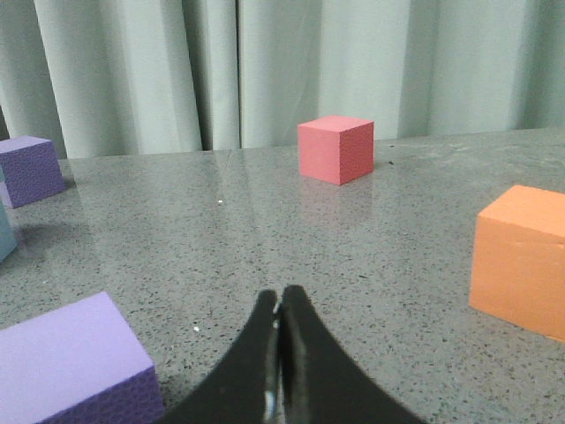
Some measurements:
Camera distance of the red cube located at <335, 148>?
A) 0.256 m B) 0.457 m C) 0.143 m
B
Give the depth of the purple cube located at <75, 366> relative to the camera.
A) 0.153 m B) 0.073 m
A
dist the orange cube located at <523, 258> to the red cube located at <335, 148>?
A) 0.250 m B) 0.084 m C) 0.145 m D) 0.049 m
A
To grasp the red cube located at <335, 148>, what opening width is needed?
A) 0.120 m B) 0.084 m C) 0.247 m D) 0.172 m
B
